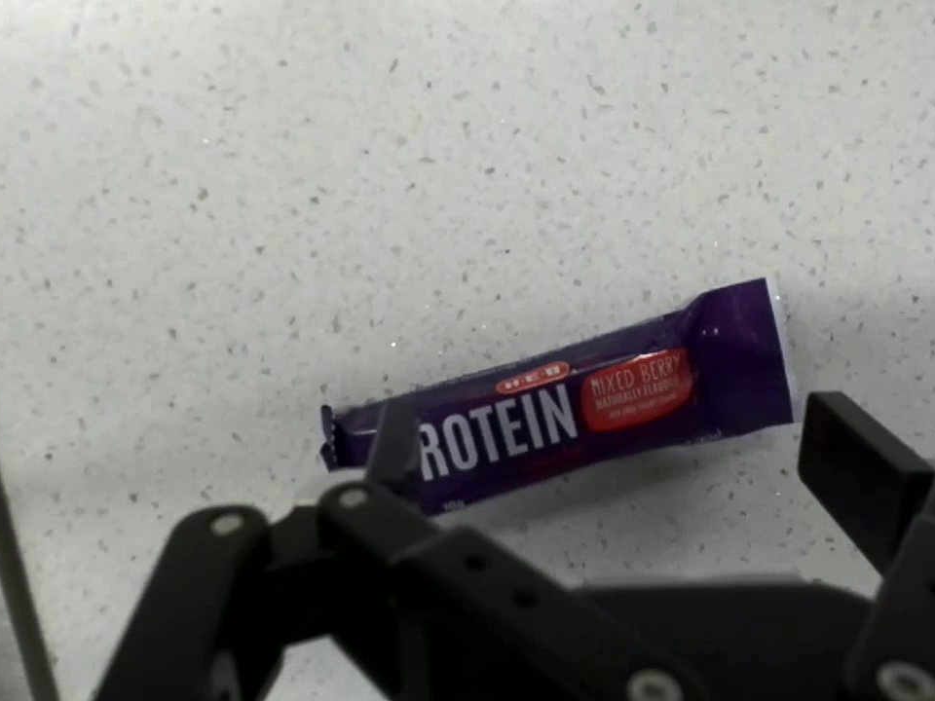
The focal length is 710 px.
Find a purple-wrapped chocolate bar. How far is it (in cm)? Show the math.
Pixel: (676, 381)
Opposite edges: (581, 342), (611, 458)
Size in the image = √((611 − 581)² + (458 − 342)²) = 120 px
True size ≈ 3.6 cm
Depth = focal length × true size ÷ size in the image = 710 × 3.6 ÷ 120 = 21.3 cm
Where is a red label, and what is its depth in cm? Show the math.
Pixel: (637, 390)
Opposite edges: (581, 407), (690, 374)
Size in the image = √((690 − 581)² + (407 − 374)²) = 114 px
True size ≈ 3.4 cm
Depth = focal length × true size ÷ size in the image = 710 × 3.4 ÷ 114 = 21.2 cm
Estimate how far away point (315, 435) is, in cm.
22.1
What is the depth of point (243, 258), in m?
0.207
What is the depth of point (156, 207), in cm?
20.1
